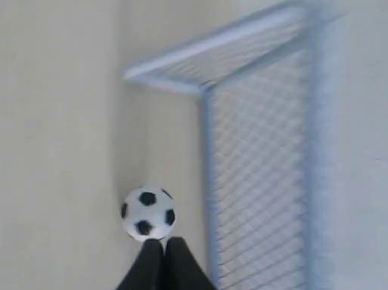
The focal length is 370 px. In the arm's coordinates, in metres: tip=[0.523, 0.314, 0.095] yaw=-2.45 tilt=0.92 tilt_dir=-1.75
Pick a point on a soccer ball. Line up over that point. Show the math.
Soccer ball: at (147, 214)
Where the gripper would land: (26, 251)
Error right in the picture ~ 0.051 m
Error up in the picture ~ 0.020 m
Picture right, in the arm's axes = (cos(yaw), sin(yaw)) = (cos(-2.45), sin(-2.45)) = (-0.770, -0.638)
Picture up, in the arm's axes = (-sin(yaw), cos(yaw)) = (0.638, -0.770)
Move = error right * picture right + error up * picture up = 0.051 * (-0.770, -0.638) + 0.020 * (0.638, -0.770) = (-0.027, -0.048) m
Target = tip + move = (0.523, 0.314) + (-0.027, -0.048) = (0.496, 0.266) m
Length of the move = sqrt((-0.027)**2 + (-0.048)**2) = 0.055 m
Lined up before the move (within 0.02 m)? 0.055 >= 0.02, so no
